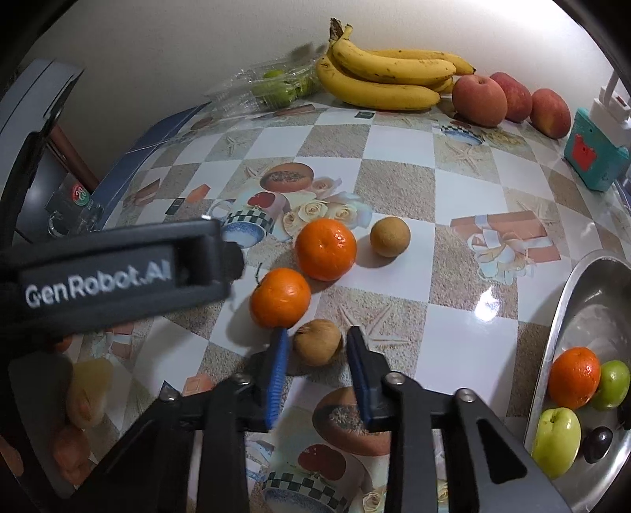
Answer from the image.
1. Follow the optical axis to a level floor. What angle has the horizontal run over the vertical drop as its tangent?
33°
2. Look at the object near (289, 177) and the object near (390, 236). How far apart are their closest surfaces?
8 centimeters
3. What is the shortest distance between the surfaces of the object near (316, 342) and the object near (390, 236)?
5 centimeters
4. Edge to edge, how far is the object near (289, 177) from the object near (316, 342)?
12 centimeters
